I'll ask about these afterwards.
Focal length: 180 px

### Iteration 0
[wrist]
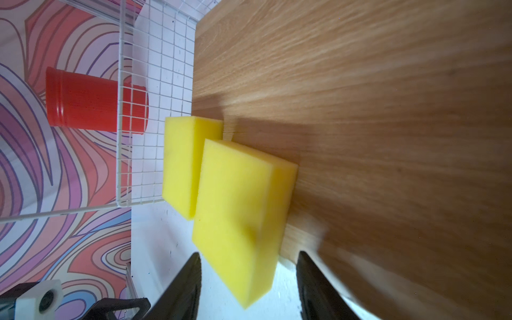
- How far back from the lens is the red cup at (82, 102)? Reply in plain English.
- Its depth is about 324 mm.
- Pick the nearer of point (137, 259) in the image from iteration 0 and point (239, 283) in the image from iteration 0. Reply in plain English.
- point (239, 283) in the image from iteration 0

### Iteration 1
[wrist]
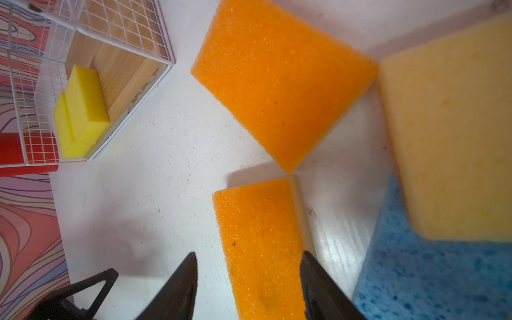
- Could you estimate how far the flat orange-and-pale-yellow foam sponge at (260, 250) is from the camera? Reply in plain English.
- About 126 mm.
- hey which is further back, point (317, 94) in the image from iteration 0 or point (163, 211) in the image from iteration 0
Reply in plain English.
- Point (163, 211) in the image from iteration 0 is the farther one.
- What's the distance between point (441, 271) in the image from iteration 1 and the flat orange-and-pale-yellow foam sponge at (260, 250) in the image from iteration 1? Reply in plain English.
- ~91 mm

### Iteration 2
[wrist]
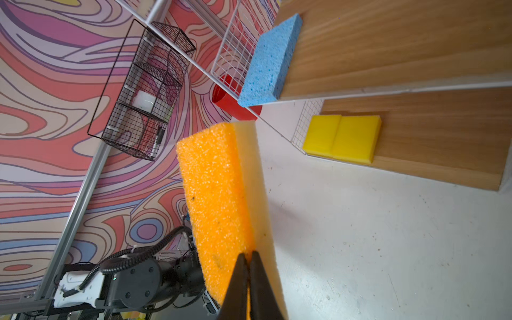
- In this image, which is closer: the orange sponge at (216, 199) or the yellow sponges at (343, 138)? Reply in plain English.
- The orange sponge is closer.

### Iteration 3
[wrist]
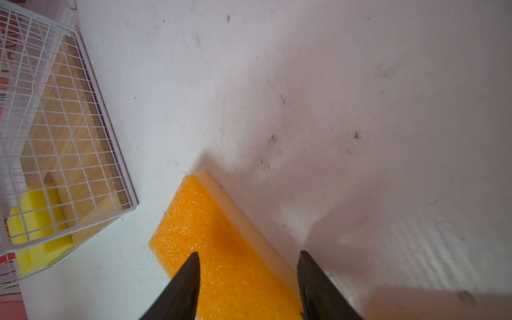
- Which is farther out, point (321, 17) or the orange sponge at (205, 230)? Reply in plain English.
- It's the orange sponge at (205, 230).
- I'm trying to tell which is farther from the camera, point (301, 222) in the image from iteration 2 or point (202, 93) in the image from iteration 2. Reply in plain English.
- I'd go with point (202, 93) in the image from iteration 2.
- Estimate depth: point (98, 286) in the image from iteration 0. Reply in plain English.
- Its depth is about 568 mm.
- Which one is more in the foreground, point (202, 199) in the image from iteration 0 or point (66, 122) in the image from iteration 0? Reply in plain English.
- It's point (202, 199) in the image from iteration 0.
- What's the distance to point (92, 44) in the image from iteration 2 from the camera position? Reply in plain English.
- About 517 mm.
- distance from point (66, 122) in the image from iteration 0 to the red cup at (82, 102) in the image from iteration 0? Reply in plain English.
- It's about 49 mm.
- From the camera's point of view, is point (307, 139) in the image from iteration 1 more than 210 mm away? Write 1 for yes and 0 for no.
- 0
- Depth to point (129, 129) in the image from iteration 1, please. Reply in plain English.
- 261 mm or so.
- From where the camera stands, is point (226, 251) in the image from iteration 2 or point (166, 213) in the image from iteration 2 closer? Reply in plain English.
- The nearer one is point (226, 251) in the image from iteration 2.
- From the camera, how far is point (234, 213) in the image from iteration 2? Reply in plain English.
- It's about 90 mm away.
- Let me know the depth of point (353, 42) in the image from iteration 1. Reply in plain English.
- The camera is 106 mm from point (353, 42) in the image from iteration 1.
